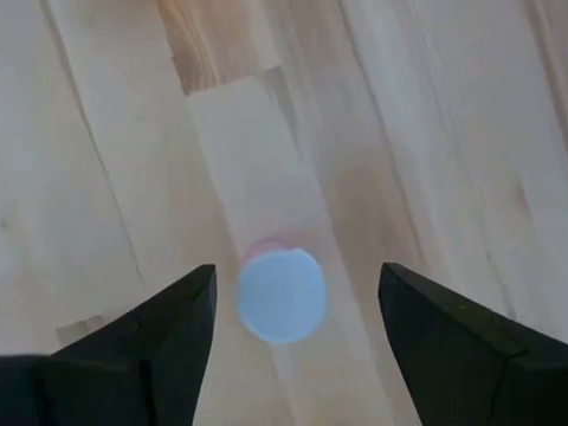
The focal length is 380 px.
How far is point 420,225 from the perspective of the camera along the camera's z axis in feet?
0.570

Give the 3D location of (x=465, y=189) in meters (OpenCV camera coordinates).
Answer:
(0.081, -0.010, 0.175)

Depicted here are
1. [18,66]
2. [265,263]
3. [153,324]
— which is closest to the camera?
[153,324]

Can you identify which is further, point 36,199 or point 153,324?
point 36,199

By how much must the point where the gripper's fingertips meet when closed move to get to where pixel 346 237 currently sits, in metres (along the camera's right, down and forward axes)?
(0.022, -0.009, 0.062)

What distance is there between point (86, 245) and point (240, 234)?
68 mm

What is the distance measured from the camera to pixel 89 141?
6.43 inches

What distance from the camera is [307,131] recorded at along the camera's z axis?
170 mm

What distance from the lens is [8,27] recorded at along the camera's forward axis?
16.0 centimetres

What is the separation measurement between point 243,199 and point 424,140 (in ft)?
0.277

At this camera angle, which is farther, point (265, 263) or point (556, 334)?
point (556, 334)

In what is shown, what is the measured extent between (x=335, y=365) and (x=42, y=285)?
5.34 inches

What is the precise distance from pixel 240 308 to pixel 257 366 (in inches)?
2.96

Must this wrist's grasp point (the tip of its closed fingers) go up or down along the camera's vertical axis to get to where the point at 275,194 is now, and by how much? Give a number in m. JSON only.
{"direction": "up", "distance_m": 0.028}

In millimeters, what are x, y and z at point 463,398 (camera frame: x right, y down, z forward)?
(32, 33, 70)

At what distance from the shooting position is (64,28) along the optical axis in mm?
162

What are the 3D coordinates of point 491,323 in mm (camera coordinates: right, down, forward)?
(38, 20, 71)

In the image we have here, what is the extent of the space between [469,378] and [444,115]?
13.3 cm

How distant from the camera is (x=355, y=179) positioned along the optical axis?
171 mm

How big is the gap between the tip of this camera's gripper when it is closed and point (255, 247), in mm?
62

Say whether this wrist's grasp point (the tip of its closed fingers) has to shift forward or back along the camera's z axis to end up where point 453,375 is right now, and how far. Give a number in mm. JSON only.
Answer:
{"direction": "back", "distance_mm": 37}

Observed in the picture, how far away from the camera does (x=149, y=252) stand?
166 mm

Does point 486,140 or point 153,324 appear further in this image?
point 486,140

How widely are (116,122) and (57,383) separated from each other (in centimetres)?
14.9

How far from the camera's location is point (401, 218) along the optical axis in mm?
173

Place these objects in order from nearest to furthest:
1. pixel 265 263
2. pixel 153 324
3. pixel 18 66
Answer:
pixel 153 324 → pixel 265 263 → pixel 18 66

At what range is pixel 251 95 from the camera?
16.8 centimetres
